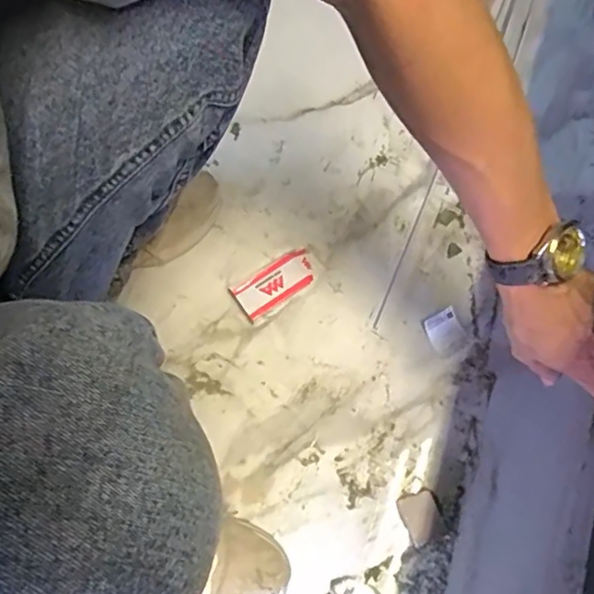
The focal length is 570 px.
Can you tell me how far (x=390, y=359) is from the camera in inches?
25.24

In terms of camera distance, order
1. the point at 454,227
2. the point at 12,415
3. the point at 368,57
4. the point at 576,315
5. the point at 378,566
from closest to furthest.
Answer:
1. the point at 12,415
2. the point at 368,57
3. the point at 576,315
4. the point at 378,566
5. the point at 454,227

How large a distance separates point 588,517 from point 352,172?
1.532 ft

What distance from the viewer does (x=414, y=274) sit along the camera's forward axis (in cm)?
67.4

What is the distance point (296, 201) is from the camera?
702 millimetres

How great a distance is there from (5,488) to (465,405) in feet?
1.791

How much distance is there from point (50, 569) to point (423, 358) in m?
0.535

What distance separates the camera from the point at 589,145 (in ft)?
2.374

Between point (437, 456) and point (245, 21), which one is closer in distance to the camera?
point (245, 21)

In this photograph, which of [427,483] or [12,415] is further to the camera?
[427,483]

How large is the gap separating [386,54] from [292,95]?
0.407 meters

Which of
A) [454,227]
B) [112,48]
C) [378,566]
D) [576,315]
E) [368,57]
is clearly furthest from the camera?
[454,227]

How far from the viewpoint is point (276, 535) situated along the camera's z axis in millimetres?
577

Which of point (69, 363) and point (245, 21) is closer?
point (69, 363)

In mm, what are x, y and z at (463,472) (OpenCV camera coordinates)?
(176, 185, 601)

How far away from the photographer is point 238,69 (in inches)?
12.15

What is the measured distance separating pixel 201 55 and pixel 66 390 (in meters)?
0.199

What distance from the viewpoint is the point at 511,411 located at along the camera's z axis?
24.53 inches

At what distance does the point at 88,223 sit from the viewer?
35.6 cm

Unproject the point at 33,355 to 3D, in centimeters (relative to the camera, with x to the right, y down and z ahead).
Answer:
(-7.5, 1.7, 16.1)

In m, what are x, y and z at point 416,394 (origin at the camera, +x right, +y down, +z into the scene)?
(0.133, 0.107, 0.629)

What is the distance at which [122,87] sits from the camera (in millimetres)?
291

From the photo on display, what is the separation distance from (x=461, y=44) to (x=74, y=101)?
20.8 cm
